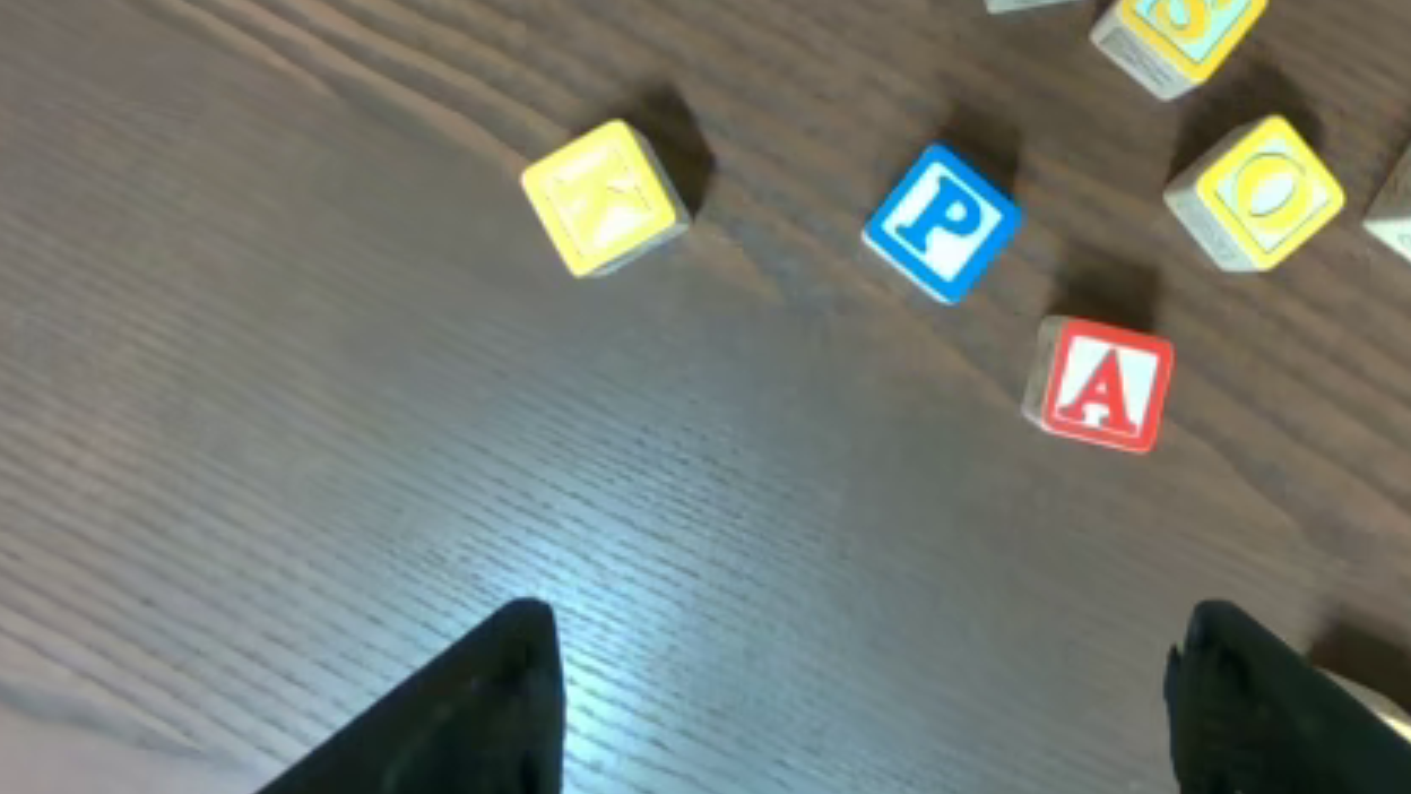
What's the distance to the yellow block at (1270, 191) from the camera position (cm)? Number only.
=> 27.9
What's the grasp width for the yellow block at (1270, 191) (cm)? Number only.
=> 3.0
